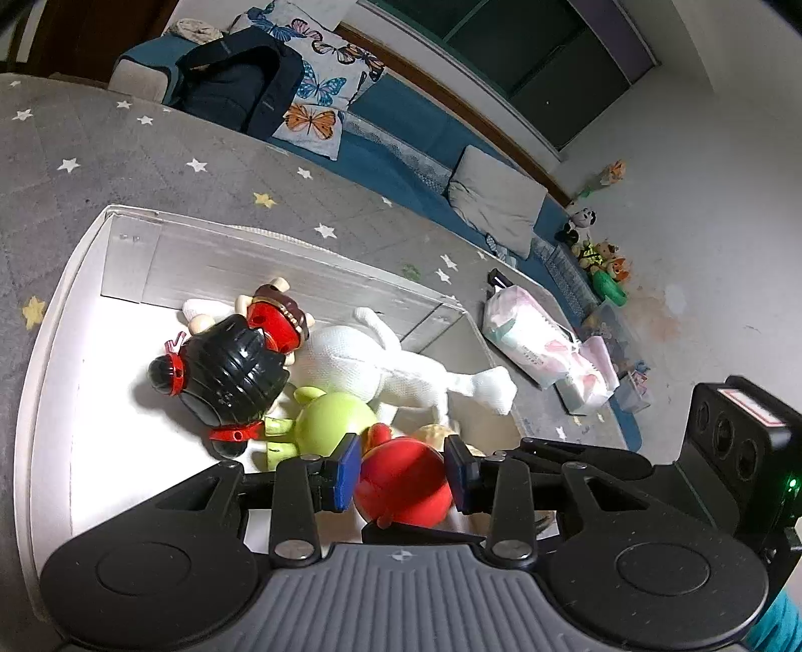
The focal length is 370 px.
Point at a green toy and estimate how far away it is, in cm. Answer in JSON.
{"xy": [332, 415], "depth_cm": 19.1}
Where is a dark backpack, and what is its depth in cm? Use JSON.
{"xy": [243, 77], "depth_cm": 81.2}
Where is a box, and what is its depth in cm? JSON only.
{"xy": [101, 442], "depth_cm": 13.8}
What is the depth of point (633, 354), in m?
1.735
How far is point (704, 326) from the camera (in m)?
1.621
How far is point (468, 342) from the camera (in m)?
0.310
